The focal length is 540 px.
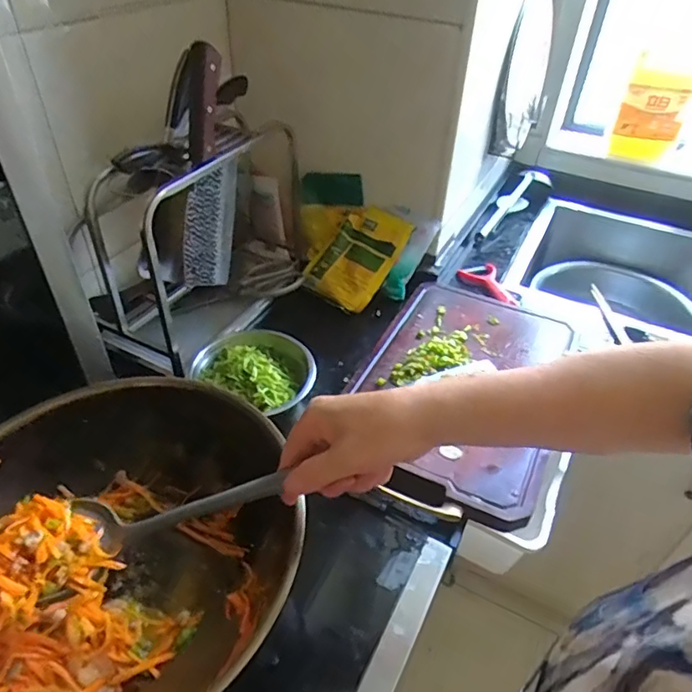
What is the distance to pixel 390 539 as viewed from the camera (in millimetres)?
591

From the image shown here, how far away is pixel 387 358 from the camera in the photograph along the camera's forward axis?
2.514 ft

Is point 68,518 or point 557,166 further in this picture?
point 557,166

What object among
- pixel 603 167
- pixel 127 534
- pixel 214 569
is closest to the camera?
pixel 127 534

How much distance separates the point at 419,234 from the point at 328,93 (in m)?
0.311

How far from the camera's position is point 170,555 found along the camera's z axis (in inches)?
19.83

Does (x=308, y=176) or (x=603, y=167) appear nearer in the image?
(x=308, y=176)

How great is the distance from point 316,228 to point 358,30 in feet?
1.018

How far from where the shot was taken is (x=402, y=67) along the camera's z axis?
798mm

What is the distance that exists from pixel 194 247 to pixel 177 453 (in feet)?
0.903

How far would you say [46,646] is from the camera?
411mm

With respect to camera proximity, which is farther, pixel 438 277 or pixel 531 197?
pixel 531 197

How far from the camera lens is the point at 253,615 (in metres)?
0.429

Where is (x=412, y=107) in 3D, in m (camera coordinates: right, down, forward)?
(0.107, -0.385, 0.869)

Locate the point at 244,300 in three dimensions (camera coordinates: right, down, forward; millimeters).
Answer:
(-171, -77, 909)

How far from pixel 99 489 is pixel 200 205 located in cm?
35.6

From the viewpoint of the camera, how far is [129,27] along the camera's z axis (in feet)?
2.933

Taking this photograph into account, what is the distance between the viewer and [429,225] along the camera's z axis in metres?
0.871

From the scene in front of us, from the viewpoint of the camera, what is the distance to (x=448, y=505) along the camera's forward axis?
1.955ft

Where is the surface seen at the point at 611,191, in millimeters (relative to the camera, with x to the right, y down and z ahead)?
(639, -371, 1297)

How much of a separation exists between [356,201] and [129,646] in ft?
2.428

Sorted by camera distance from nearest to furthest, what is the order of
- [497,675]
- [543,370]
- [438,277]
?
[543,370] → [438,277] → [497,675]

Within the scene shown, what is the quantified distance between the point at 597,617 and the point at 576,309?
0.700 m
